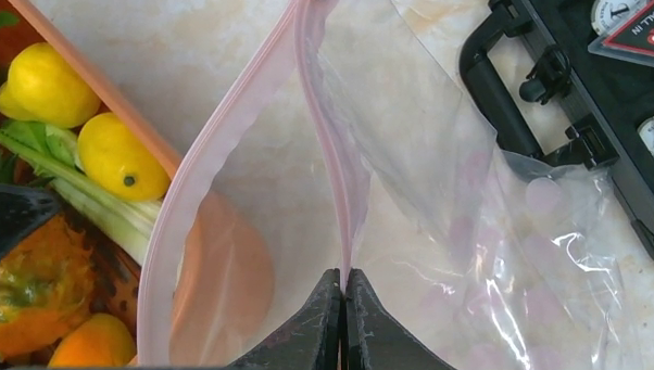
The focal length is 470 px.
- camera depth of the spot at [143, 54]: 0.497 m
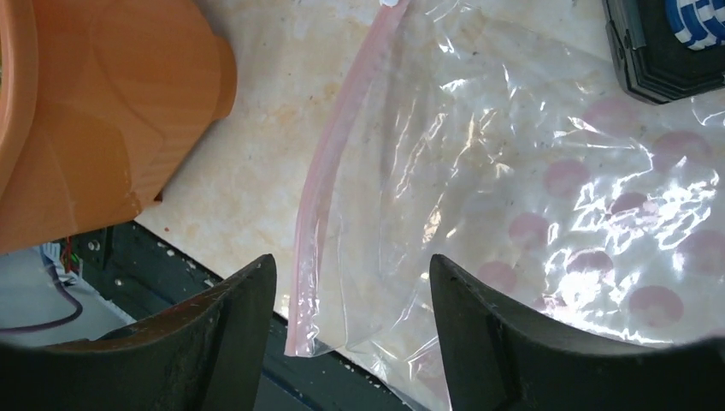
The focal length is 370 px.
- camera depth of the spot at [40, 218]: 0.259 m
